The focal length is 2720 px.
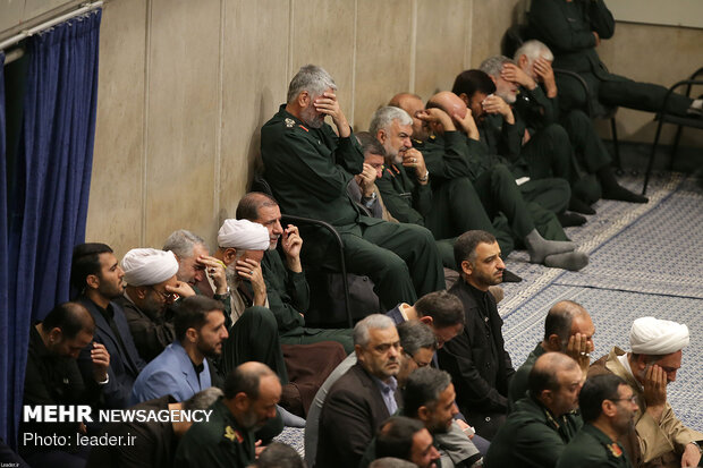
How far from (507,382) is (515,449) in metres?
3.00

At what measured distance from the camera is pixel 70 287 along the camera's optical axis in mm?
11992

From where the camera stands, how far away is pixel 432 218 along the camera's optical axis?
1777cm

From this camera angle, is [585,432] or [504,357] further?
[504,357]

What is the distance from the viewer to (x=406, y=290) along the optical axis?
15008 millimetres

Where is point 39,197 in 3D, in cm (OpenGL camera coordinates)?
(-129, 15, -1121)

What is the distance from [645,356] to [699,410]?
217cm

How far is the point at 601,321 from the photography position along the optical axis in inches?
642

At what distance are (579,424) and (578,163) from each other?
10.8 meters

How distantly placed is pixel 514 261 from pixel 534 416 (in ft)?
26.5

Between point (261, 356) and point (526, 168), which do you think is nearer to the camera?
point (261, 356)

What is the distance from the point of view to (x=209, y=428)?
31.8 feet

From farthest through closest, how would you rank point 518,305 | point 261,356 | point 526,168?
1. point 526,168
2. point 518,305
3. point 261,356

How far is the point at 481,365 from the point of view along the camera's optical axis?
13008 mm

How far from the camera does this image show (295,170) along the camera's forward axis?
48.9ft

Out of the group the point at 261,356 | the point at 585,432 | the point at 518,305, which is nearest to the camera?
the point at 585,432

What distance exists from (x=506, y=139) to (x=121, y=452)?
396 inches

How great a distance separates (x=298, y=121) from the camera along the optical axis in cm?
1503

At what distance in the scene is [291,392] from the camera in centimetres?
1319

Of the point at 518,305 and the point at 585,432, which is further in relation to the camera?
the point at 518,305

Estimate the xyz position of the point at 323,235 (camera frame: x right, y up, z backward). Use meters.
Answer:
(-0.15, -0.01, -15.03)

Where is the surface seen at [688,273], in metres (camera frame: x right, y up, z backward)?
(2.28, -0.27, -18.41)

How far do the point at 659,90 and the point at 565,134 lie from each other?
1.83 meters
